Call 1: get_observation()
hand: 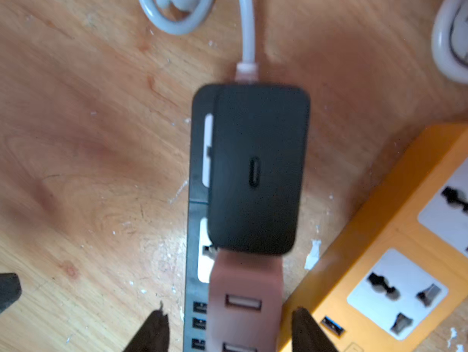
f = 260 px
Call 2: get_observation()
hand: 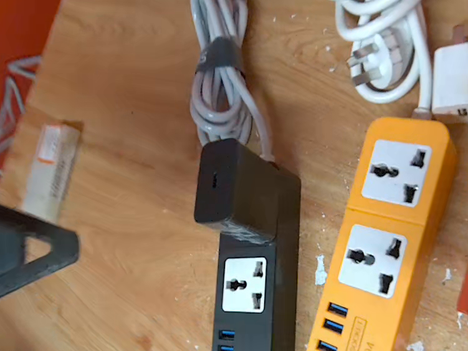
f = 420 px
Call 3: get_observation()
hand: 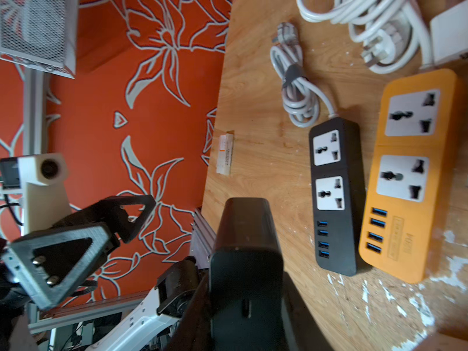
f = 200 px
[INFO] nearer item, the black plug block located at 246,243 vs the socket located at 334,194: black plug block
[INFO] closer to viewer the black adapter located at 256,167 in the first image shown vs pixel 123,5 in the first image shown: black adapter located at 256,167 in the first image shown
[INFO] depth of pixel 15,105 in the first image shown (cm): 17.3
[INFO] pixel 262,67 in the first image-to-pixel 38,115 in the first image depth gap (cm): 2.4
